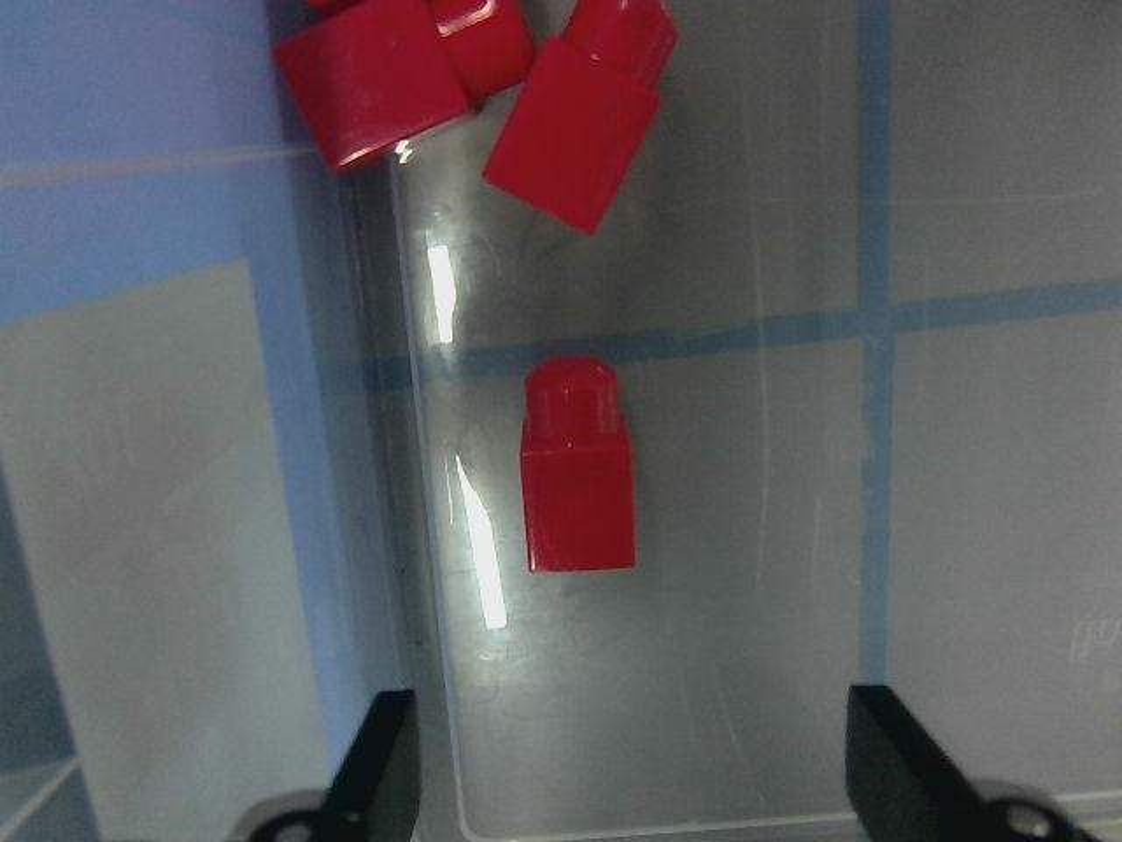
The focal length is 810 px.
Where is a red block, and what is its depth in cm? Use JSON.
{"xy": [579, 486], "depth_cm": 22.1}
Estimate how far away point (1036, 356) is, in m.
0.255
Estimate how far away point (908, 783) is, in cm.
12.0
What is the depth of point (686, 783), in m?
0.300
